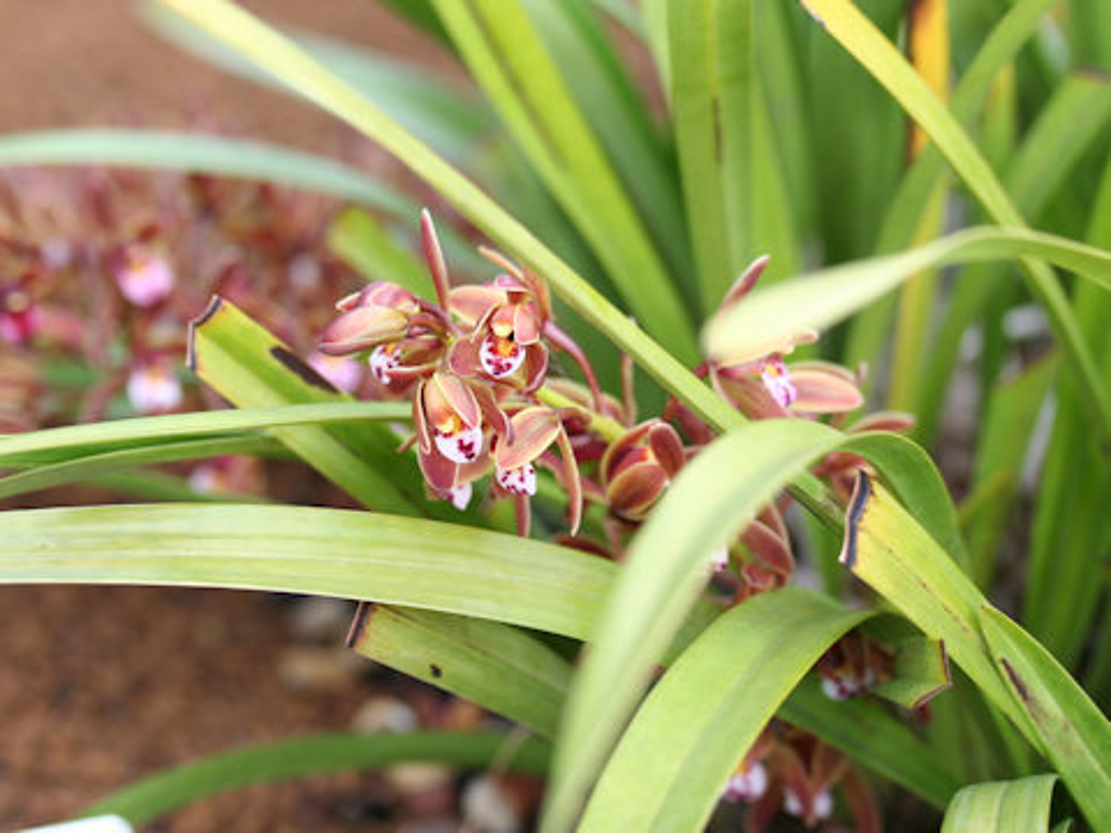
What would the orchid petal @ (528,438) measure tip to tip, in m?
Best guess, 0.024 m.
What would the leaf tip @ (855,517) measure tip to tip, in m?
Best guess, 0.030 m.
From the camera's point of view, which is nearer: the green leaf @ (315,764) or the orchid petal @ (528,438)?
Looks like the orchid petal.
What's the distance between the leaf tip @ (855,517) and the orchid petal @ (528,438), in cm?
Roughly 10.5 cm.
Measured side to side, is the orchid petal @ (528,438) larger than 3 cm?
no
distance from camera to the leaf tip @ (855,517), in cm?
Approximately 57.4 cm.
